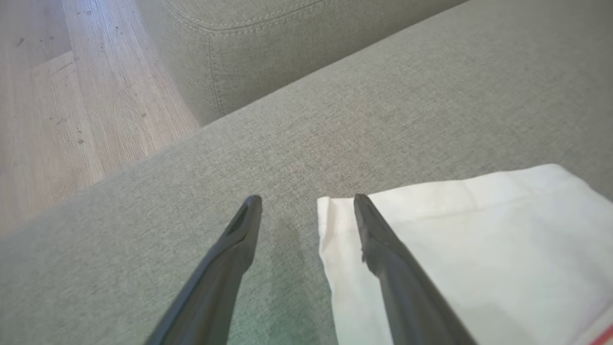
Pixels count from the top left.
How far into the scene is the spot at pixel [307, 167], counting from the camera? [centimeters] 13.3 centimeters
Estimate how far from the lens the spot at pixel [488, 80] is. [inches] 6.0 inches
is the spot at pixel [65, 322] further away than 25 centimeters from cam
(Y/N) N
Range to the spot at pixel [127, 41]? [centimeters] 64.4 centimeters
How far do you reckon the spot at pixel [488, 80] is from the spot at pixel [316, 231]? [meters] 0.153 meters
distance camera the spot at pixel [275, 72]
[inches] 10.1 inches
